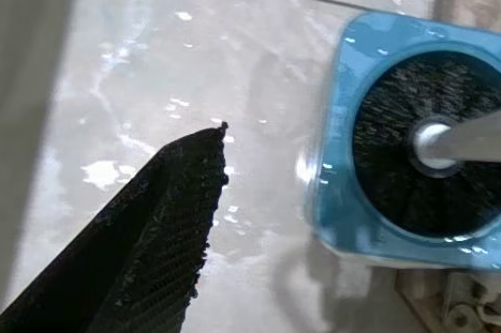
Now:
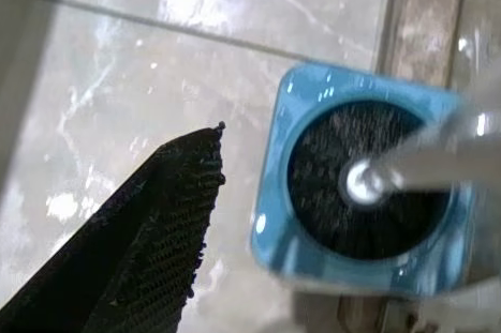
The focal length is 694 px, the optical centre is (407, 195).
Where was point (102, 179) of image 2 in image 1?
[140, 142]
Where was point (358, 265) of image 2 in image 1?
[425, 239]
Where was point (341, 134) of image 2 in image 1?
[407, 90]
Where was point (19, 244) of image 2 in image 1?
[58, 214]
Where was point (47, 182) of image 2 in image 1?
[84, 147]
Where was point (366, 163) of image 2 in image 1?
[436, 126]
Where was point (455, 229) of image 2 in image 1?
out of view
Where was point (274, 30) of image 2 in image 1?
out of view
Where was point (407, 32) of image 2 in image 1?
out of view
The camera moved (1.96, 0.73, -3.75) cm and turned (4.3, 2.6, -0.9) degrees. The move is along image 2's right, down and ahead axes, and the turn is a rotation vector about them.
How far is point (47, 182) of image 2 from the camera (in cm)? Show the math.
In image 1: (84, 147)
Lens distortion: small
Corrected for the turn = (84, 147) rotated by (-4.3, -2.6, 0.9) degrees = (46, 193)
Disparity in y = 193 - 182 = 11 px
Pixels from centre = 193 - 195 = -2 px
Depth = (focal length · move down - pixels from centre · move ahead) / disparity = (694 · 0.73 - (-2) · (-3.75)) / 11 = (506.62 - 7.5) / 11 = 499.12 / 11 = 45.4 cm
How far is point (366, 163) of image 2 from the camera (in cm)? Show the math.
In image 1: (436, 126)
Lens distortion: small
Corrected for the turn = (436, 126) rotated by (-4.3, -2.6, 0.9) degrees = (405, 179)
Disparity in x = 405 - 366 = 39 px
Pixels from centre = 405 - 407 = -2 px
Depth = (focal length · move right - pixels from centre · move ahead) / disparity = (694 · 1.96 - (-2) · (-3.75)) / 39 = (1360.24 - 7.5) / 39 = 1352.74 / 39 = 34.7 cm
